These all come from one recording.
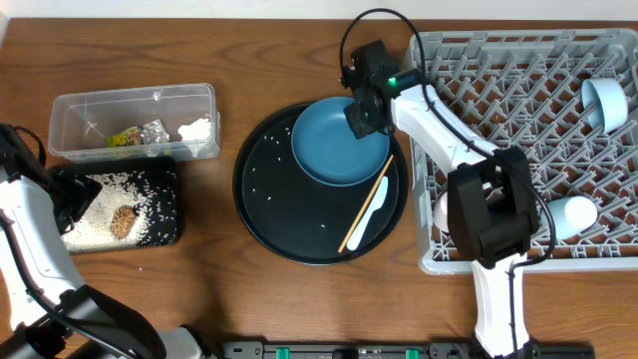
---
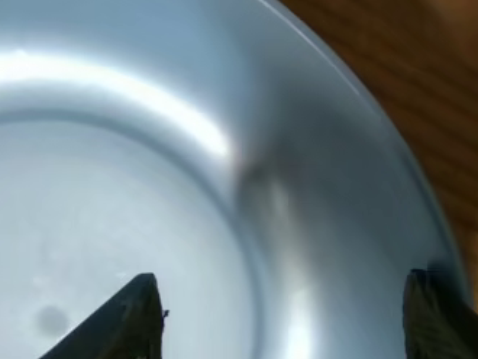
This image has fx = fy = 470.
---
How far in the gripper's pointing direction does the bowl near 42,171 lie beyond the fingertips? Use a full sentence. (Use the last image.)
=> Along where the gripper points, the separation between its tips and the bowl near 42,171 is 35 mm.
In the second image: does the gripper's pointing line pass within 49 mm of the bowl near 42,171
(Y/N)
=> N.
